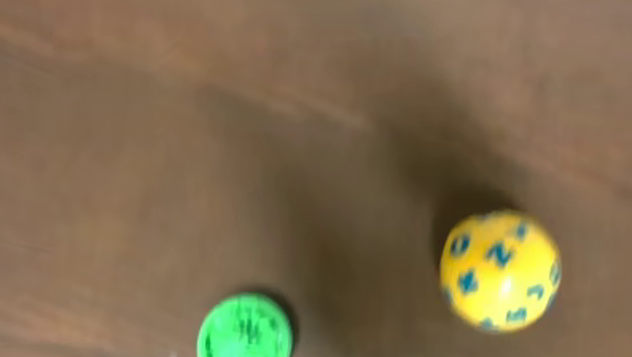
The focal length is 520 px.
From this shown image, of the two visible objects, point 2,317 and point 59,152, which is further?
point 59,152

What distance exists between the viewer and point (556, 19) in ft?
1.291

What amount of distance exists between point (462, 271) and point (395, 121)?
0.133 meters

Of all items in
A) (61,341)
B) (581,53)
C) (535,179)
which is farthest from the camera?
(581,53)

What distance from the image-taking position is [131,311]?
0.315 meters

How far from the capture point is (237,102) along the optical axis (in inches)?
14.63

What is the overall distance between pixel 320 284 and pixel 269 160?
9.1 centimetres

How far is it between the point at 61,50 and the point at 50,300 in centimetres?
18.1

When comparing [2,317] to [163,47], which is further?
[163,47]

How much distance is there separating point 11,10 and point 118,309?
0.244 metres

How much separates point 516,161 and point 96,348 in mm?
292

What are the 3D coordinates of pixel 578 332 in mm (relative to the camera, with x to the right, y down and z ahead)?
(162, 95, 299)

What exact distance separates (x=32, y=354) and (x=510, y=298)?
273mm

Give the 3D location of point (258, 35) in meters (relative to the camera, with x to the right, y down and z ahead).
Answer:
(-0.041, -0.104, 0.394)

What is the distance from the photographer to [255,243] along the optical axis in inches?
12.99

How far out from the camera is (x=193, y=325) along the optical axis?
31.1 cm

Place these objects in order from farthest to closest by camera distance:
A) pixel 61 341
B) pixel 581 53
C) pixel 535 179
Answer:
pixel 581 53
pixel 535 179
pixel 61 341

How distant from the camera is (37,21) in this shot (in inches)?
15.91

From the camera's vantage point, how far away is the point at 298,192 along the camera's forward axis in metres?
0.343

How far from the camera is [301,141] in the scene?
1.175ft

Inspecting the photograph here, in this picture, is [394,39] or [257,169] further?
[394,39]

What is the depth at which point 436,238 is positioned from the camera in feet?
1.073

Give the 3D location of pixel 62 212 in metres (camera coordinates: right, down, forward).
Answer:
(-0.160, 0.022, 0.343)
